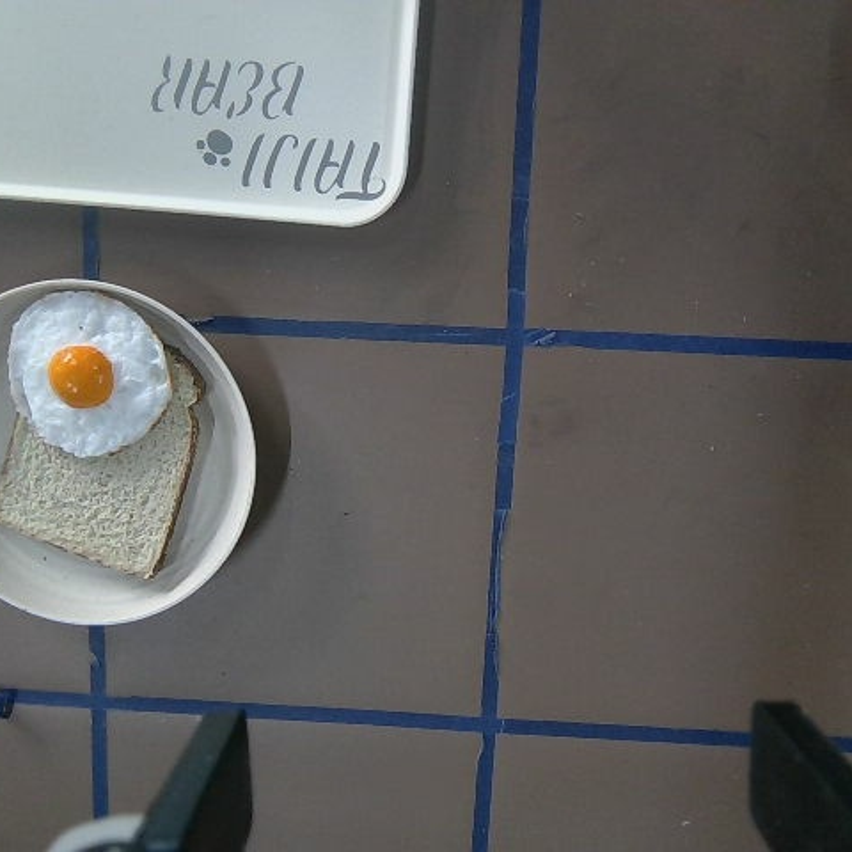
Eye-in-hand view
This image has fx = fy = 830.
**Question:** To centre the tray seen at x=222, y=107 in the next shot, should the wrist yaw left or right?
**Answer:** left

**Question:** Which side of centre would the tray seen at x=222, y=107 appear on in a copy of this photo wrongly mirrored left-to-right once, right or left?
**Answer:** right

